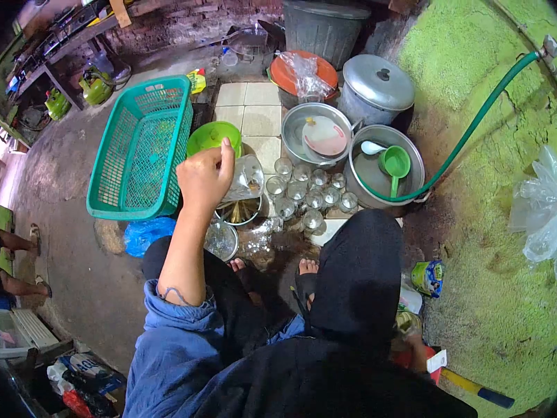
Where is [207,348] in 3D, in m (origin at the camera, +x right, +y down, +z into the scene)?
(-0.114, 0.219, 0.272)

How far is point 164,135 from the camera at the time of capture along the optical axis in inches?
34.60

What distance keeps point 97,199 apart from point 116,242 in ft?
0.808

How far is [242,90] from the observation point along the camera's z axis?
105.7 cm

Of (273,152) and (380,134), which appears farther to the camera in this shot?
(273,152)

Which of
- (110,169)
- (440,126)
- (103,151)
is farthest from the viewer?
(110,169)

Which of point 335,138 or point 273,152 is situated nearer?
point 335,138

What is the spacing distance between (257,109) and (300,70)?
12.89 inches

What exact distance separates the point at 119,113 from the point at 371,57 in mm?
1157

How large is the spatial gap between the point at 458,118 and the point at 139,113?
1.395m

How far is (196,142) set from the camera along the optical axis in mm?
821

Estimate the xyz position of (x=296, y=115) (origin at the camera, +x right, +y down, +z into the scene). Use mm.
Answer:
(78, -408, 872)

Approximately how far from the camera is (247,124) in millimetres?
1006

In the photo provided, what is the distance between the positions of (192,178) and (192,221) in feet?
0.216

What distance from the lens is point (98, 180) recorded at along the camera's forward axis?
656 millimetres

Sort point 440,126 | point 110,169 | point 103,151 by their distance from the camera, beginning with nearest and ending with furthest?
point 440,126, point 103,151, point 110,169

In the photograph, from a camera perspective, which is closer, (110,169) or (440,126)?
(440,126)

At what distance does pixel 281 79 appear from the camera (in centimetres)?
81.3

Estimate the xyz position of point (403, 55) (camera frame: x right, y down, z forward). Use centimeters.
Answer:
(61.7, -76.9, 73.3)

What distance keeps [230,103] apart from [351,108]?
2.050 feet

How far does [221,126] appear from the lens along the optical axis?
2.704ft

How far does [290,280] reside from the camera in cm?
78.1

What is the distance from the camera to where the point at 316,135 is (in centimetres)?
86.9
